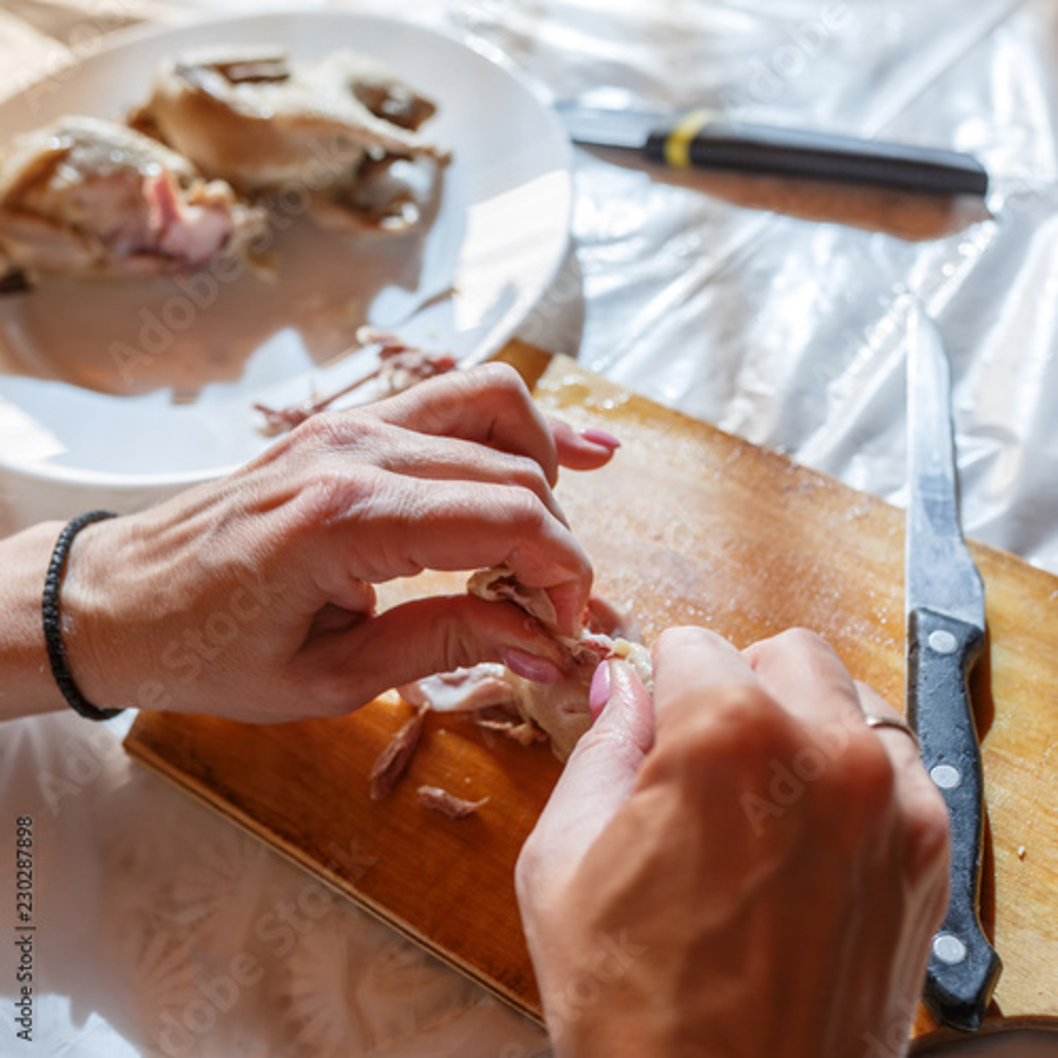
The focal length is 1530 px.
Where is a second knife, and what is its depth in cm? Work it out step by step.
Position in the image: (771, 149)
Edges: (559, 115), (987, 178)
Span in pixels = √((987 − 559)² + (178 − 115)²) = 433 px
Actual span ≈ 18.0 cm
Distance from the camera = focal length × actual span / span in pixels = 1530 × 18.0 / 433 = 63.6 cm
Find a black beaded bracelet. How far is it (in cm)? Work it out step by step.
Position in the image: (53, 616)
Edges: (66, 525), (70, 707)
Span in pixels = √((70 − 66)² + (707 − 525)²) = 182 px
Actual span ≈ 5.2 cm
Distance from the camera = focal length × actual span / span in pixels = 1530 × 5.2 / 182 = 43.7 cm
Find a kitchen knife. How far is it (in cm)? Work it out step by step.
Position in the image: (944, 680)
Edges: (925, 318), (970, 1029)
Span in pixels = √((970 − 925)² + (1029 − 318)²) = 712 px
Actual span ≈ 20.3 cm
Distance from the camera = focal length × actual span / span in pixels = 1530 × 20.3 / 712 = 43.6 cm
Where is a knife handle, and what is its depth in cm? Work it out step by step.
Position in the image: (963, 803)
Edges: (934, 612), (968, 1031)
Span in pixels = √((968 − 934)² + (1031 − 612)²) = 420 px
Actual span ≈ 11.4 cm
Distance from the camera = focal length × actual span / span in pixels = 1530 × 11.4 / 420 = 41.5 cm
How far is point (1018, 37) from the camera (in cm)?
69.6
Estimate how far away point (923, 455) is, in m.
0.483
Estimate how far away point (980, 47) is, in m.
0.692
